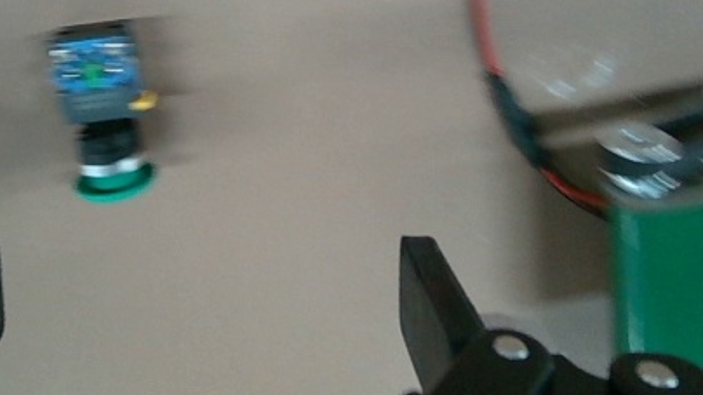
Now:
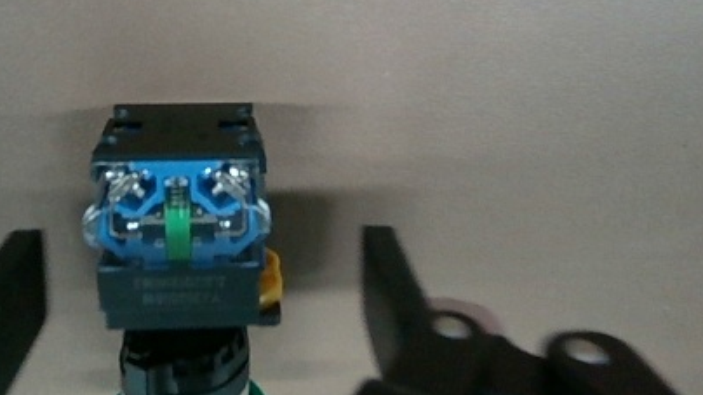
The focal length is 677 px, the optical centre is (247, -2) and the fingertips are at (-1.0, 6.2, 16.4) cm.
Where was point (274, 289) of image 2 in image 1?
[150, 102]
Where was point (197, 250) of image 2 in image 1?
[103, 82]
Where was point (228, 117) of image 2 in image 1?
[112, 24]
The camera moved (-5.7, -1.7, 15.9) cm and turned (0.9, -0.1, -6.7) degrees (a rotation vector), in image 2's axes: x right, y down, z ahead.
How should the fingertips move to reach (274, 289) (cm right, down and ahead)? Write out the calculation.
Same point in image 1: (150, 102)
Lens distortion: small
Without the rotation = (150, 102) rotated by (-0.9, 0.1, 6.7) degrees = (139, 101)
Shift in y = 101 - 289 = -188 px
Pixels from centre = 101 - (-2) = 103 px
Depth = (focal length × move down - pixels from centre × move ahead) / shift = (677 × (-1.7) - 103 × 15.9) / (-188) = (-1150.9 - 1637.7) / (-188) = -2788.6 / (-188) = 14.8 cm
Right of the camera = (x - centre x) × depth / focal length = (274 - 247) × 14.8 / 677 = 0.6 cm
Down from the camera = (y - centre y) × depth / focal length = (289 - (-2)) × 14.8 / 677 = 6.4 cm
From the fingertips = (right, down, depth) - fingertips = (0.6, 6.4, 14.8) - (-1.0, 6.2, 16.4) = (1.6, 0.2, -1.6) cm
Between the fingers? yes
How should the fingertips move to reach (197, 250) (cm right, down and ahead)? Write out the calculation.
Same point in image 1: (103, 82)
Lens distortion: small
Without the rotation = (103, 82) rotated by (-0.9, 0.1, 6.7) degrees = (95, 75)
Shift in y = 75 - 250 = -175 px
Pixels from centre = 75 - (-2) = 77 px
Depth = (focal length × move down - pixels from centre × move ahead) / shift = (677 × (-1.7) - 77 × 15.9) / (-175) = (-1150.9 - 1224.3) / (-175) = -2375.2 / (-175) = 13.6 cm
Right of the camera = (x - centre x) × depth / focal length = (197 - 247) × 13.6 / 677 = -1.0 cm
Down from the camera = (y - centre y) × depth / focal length = (250 - (-2)) × 13.6 / 677 = 5.1 cm
From the fingertips = (right, down, depth) - fingertips = (-1.0, 5.1, 13.6) - (-1.0, 6.2, 16.4) = (0.0, -1.1, -2.8) cm
Between the fingers? maybe
